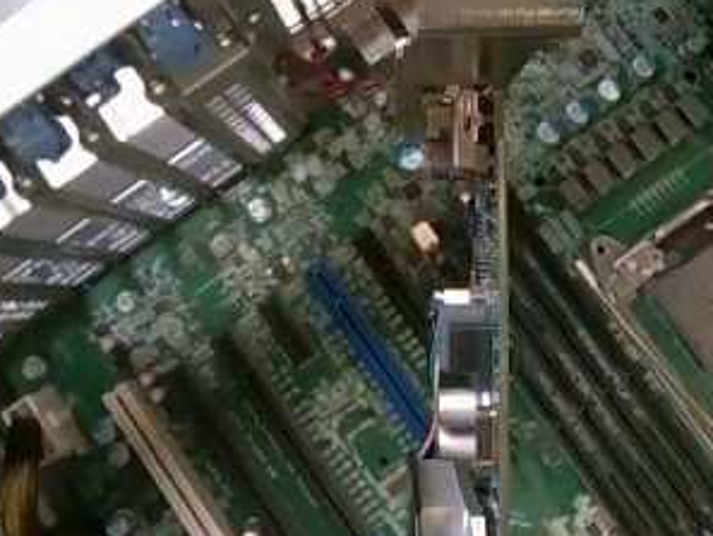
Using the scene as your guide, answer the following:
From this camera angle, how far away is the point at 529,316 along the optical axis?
33.3cm

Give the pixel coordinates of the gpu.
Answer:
(464, 364)

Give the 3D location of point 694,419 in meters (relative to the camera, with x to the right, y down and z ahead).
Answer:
(0.118, 0.053, 0.327)

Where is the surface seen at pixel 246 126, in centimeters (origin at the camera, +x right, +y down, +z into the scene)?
(-3.4, -4.4, 29.0)

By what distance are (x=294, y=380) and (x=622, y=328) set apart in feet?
0.387

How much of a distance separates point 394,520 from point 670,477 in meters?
0.097

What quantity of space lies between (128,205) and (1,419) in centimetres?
10.3

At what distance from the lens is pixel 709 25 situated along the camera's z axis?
1.091ft

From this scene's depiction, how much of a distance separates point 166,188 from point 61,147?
2.95 inches

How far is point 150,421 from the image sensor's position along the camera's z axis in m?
0.333

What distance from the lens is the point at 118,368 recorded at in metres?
0.348

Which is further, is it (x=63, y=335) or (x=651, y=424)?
(x=63, y=335)

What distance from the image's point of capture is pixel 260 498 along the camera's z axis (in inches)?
13.07

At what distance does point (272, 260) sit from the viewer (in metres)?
0.344

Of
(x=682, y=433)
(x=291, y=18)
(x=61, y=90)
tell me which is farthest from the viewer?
(x=682, y=433)

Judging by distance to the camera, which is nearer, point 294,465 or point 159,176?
point 159,176

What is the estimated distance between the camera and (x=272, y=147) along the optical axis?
33.4cm

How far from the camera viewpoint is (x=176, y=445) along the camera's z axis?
0.343m
